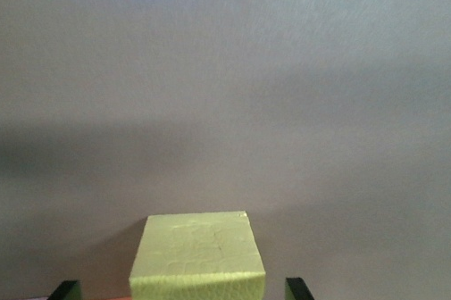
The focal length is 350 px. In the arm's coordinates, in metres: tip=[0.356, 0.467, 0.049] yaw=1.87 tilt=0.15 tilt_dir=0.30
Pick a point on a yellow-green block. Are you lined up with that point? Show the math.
Yellow-green block: pixel (197, 289)
Going straight down, the gripper lands at: (184, 283)
Gap right in the picture ≈ 0.007 m
Gap up in the picture ≈ 0.009 m
Picture right, in the arm's axes = (cos(yaw), sin(yaw)) = (cos(1.87), sin(1.87)) = (-0.295, 0.956)
Picture up, in the arm's axes = (-sin(yaw), cos(yaw)) = (-0.956, -0.295)
Move = gap right × picture right + gap up × picture up = 0.007 × (-0.295, 0.956) + 0.009 × (-0.956, -0.295) = (-0.011, 0.004) m
Target = tip + move = (0.356, 0.467) + (-0.011, 0.004) = (0.345, 0.471) m
Distance to move = √((-0.011)² + 0.004²) = 0.012 m
Lined up (within 0.02 m)? 0.012 < 0.02, so yes
